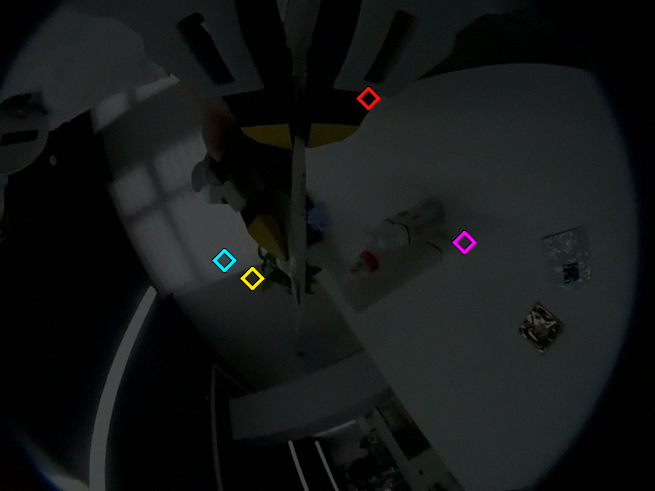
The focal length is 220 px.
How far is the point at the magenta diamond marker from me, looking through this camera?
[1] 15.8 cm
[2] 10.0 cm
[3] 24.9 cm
3

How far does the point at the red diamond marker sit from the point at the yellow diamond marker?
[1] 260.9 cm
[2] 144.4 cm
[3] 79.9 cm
1

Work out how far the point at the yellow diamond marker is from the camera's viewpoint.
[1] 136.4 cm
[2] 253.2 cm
2

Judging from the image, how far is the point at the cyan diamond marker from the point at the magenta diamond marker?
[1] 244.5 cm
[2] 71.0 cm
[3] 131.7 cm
1

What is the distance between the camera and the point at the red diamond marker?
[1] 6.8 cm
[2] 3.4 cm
1

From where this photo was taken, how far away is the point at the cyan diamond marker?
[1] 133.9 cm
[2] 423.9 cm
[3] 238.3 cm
3

